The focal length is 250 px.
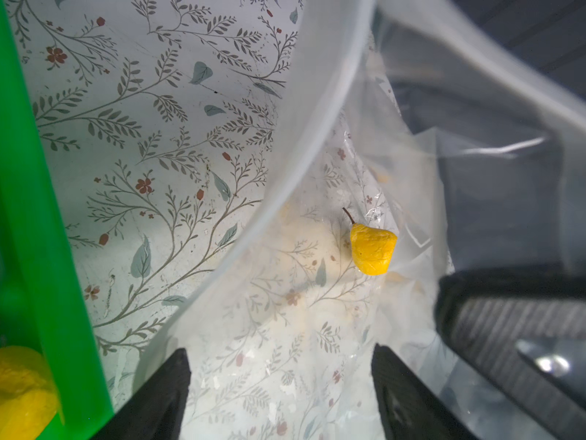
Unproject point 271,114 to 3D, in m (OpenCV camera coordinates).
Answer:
(-0.028, -0.122, 0.305)

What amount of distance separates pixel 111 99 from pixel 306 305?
0.880 feet

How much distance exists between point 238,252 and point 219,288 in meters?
0.04

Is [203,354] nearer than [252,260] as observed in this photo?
Yes

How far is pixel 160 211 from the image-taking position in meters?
0.21

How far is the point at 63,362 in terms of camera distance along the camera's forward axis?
0.318ft

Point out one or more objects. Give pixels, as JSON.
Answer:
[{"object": "zipper strip", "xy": [294, 152]}]

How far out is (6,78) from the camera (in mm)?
99

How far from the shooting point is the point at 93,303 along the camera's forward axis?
6.90 inches

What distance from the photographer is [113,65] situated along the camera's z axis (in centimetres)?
21.0

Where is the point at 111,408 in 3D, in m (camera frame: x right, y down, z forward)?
(-0.081, 0.078, 0.105)

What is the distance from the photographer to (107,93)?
204 millimetres

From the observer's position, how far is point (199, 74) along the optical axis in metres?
0.26

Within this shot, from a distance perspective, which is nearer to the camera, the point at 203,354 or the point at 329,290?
the point at 203,354

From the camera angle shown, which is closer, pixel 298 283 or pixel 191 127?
pixel 191 127

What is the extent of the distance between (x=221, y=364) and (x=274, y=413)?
7.5 centimetres

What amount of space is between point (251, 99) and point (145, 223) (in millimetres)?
178

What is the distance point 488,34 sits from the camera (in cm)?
42.3
